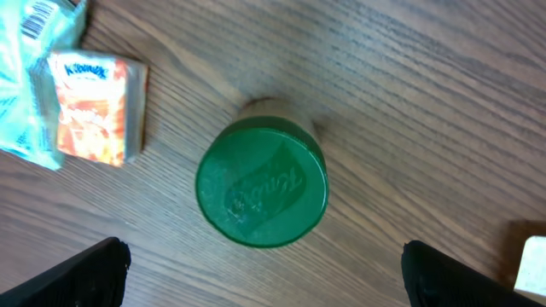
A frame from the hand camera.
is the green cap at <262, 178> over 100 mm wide nope
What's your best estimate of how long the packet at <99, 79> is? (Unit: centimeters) around 7 cm
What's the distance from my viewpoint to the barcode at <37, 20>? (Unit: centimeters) around 17 cm
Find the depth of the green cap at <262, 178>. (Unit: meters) around 0.13 m
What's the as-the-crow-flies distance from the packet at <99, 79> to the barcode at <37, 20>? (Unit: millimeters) around 50 mm
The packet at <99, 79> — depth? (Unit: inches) around 7 in
